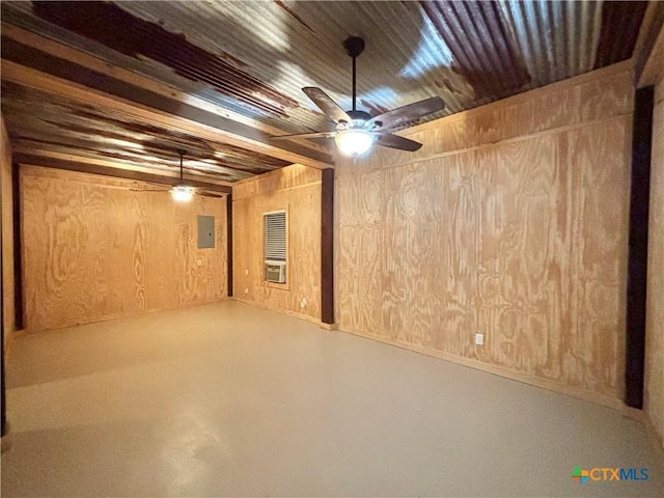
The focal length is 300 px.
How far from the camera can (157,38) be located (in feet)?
6.93

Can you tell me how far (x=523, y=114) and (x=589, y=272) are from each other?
156 centimetres

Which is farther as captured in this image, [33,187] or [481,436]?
[33,187]

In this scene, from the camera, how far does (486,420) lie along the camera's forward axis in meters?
2.25

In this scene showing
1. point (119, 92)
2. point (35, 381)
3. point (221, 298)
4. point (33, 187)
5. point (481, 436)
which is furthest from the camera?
point (221, 298)

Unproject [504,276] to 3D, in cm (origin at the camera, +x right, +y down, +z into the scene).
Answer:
(173, 27, 301)

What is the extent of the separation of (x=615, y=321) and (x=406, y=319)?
6.38ft

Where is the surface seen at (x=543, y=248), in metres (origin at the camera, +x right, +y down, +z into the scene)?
(1.95, 0.00, 2.78)

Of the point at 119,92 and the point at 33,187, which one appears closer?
the point at 119,92

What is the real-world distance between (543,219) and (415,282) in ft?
4.82

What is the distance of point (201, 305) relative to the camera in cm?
640

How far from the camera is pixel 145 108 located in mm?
2604

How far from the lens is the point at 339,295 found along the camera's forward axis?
15.1 feet

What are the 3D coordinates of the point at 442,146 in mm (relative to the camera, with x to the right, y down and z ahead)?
(1262, -1167, 3438)

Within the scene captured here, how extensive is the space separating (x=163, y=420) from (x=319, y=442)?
3.95 feet

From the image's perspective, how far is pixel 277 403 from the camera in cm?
250

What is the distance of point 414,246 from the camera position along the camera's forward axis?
3.68 metres

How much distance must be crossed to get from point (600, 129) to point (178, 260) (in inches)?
260

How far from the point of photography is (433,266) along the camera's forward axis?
11.6ft

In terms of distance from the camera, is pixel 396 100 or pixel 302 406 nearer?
pixel 302 406

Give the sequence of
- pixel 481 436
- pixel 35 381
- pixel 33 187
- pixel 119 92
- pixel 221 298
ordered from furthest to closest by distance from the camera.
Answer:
pixel 221 298, pixel 33 187, pixel 35 381, pixel 119 92, pixel 481 436

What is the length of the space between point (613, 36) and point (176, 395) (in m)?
4.35

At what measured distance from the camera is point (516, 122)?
292cm
